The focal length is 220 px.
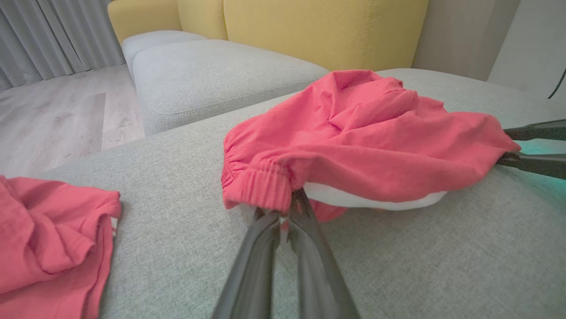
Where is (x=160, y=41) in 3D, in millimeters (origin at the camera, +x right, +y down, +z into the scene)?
(-855, -888, 1468)

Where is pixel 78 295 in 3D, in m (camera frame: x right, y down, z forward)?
(-0.116, 0.071, 0.115)

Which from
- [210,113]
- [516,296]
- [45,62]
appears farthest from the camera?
[45,62]

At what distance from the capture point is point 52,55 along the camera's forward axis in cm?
234.2

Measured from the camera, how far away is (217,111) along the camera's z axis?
20.11 inches

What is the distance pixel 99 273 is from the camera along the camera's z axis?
0.433 ft

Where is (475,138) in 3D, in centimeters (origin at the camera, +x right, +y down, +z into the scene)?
(18.7, -3.0, 20.4)

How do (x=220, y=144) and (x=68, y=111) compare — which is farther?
(x=68, y=111)

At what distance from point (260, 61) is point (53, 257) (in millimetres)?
703

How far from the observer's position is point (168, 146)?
27.0cm

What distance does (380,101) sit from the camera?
0.638 ft

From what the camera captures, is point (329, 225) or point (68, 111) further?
point (68, 111)

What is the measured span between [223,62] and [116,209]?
0.630 m

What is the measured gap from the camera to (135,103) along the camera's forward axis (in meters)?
1.492

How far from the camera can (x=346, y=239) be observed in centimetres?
15.1

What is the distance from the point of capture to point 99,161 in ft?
0.851

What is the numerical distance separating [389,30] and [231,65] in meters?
0.496

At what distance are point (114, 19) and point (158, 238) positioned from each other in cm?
283.8

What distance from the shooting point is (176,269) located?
0.452 ft

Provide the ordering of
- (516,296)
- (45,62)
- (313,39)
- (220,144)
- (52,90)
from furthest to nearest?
(45,62), (52,90), (313,39), (220,144), (516,296)

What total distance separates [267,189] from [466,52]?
93.7 cm

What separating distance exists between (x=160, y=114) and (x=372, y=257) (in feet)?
1.708

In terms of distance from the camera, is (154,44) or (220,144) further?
(154,44)
